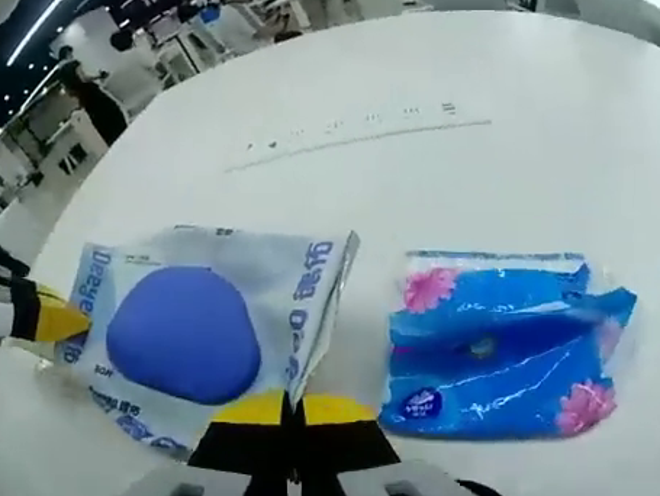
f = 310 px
how far away is the surface at (266, 19) from the camera in this shot
Roughly is fine. Reply in plain English.
The estimated depth of the surface at (266, 19) from the camera is 189 centimeters.
Could you figure out which of the surface at (321, 42) and the surface at (448, 264) is farther away? Reply in plain English.
Looking at the surface at (321, 42) and the surface at (448, 264), the one further back is the surface at (321, 42).
How far apart, point to point, are the surface at (319, 23) and the surface at (406, 470)? Roughly is fine. Reply in plain English.
Taking depth into account, the surface at (319, 23) and the surface at (406, 470) are 279 centimeters apart.
nearer the camera? the surface at (406, 470) or the surface at (506, 260)
Reply in plain English.
Between the surface at (506, 260) and the surface at (406, 470), the nearer to the camera turns out to be the surface at (406, 470).
Depth to the surface at (319, 23), please. Roughly is fine. Reply in plain English.
The surface at (319, 23) is at a depth of 207 centimeters.
